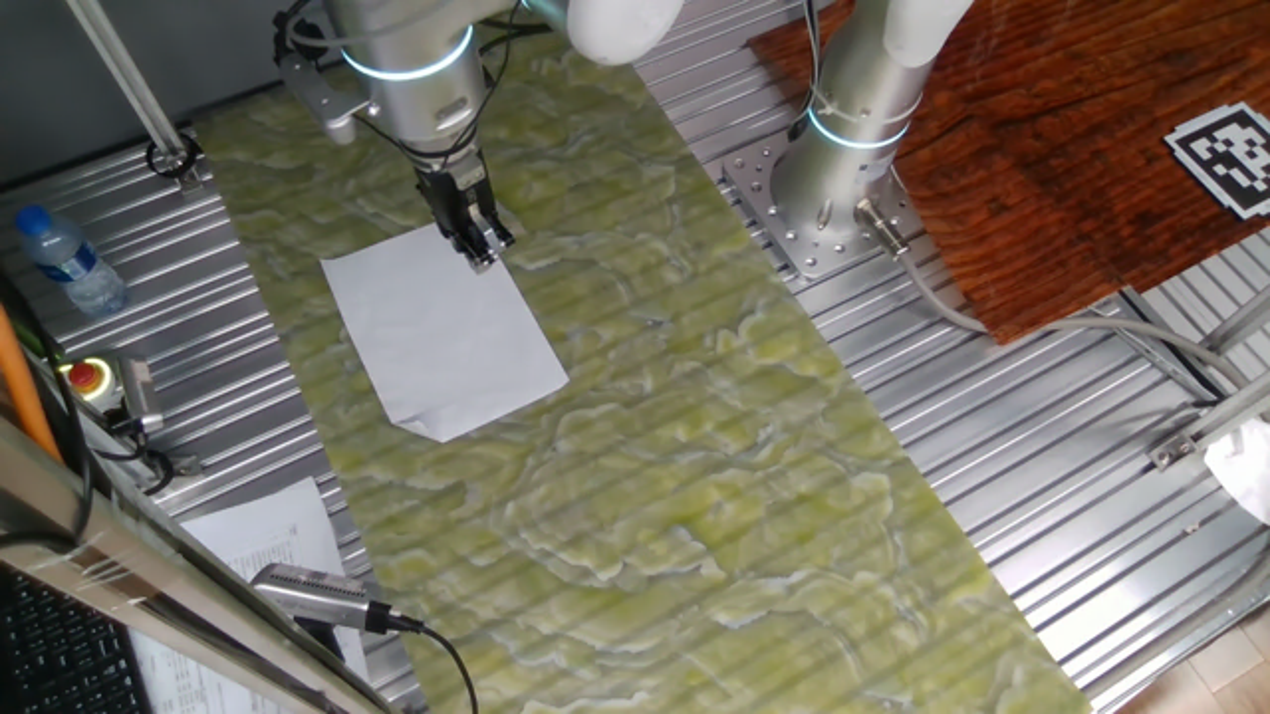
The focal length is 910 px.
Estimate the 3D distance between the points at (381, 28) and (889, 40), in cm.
54.0
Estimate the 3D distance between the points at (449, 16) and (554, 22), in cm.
8.3
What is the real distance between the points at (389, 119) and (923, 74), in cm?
59.2
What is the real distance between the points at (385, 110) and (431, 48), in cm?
7.5
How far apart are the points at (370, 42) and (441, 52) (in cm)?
5.2
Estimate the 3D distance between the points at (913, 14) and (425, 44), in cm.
49.4
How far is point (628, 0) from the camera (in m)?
0.597
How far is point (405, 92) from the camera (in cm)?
69.2
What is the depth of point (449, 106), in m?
0.713
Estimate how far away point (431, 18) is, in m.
0.638
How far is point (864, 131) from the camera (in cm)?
105.9
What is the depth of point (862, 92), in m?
1.009
